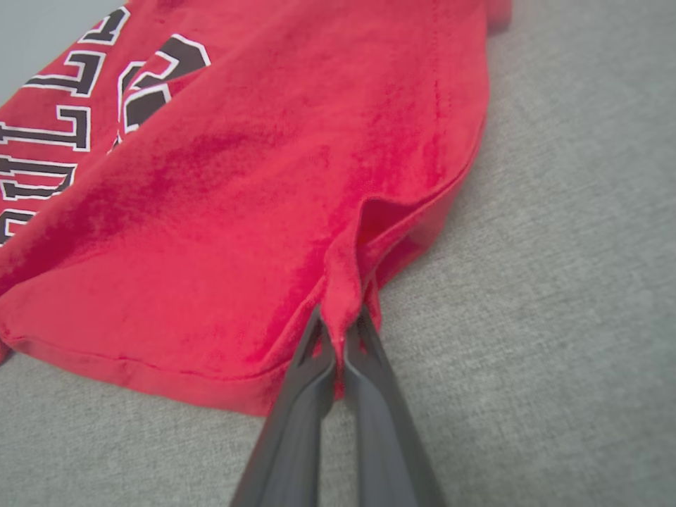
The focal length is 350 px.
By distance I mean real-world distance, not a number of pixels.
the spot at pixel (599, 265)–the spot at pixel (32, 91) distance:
27.3 cm
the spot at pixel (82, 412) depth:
14.0 cm
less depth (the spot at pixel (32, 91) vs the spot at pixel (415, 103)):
the spot at pixel (415, 103)
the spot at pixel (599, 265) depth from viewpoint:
9.2 cm
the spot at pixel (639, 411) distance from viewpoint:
7.6 cm
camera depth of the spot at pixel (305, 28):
13.3 cm
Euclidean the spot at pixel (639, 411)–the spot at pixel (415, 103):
11.1 cm
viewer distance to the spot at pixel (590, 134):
10.7 cm
